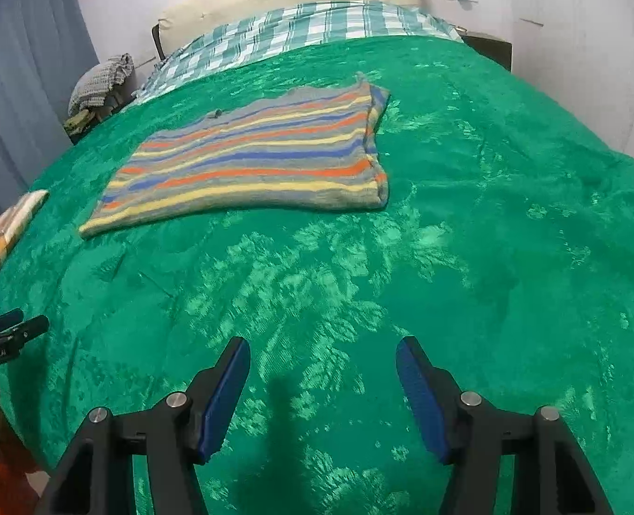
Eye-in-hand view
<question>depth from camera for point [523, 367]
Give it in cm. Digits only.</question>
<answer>11.8</answer>
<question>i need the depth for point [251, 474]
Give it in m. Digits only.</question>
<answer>0.110</answer>
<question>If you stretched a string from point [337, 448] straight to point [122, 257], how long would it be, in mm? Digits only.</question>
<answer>255</answer>
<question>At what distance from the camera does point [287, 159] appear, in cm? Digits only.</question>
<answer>27.9</answer>
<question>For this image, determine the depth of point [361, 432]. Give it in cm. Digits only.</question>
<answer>11.8</answer>
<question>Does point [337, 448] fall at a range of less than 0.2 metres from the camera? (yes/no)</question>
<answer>Yes.</answer>
